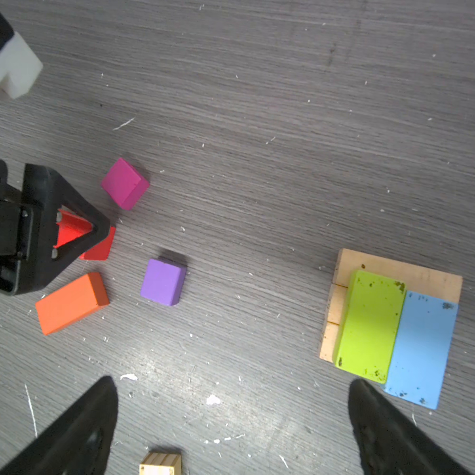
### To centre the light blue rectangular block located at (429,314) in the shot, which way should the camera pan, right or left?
Right

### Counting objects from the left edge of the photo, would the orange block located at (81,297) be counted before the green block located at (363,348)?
Yes

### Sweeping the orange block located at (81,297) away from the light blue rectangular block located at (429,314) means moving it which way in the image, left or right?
Left

